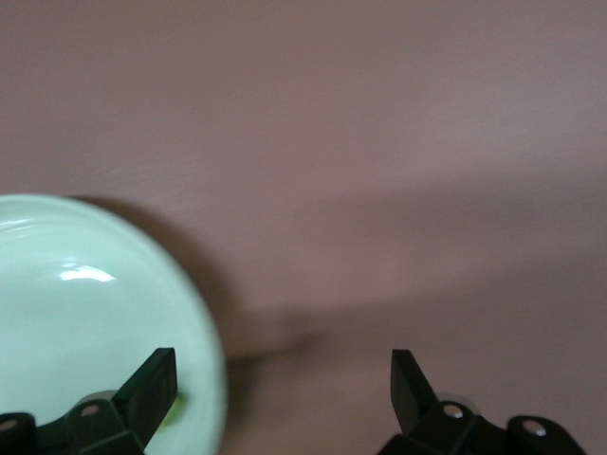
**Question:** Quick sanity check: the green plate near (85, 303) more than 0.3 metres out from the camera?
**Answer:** no

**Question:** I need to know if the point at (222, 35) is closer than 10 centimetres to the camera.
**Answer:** no

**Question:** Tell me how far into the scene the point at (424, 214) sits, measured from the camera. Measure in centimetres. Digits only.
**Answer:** 20.7

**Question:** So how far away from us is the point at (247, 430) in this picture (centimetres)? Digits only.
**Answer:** 21.5

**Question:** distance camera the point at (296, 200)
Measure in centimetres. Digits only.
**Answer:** 20.7

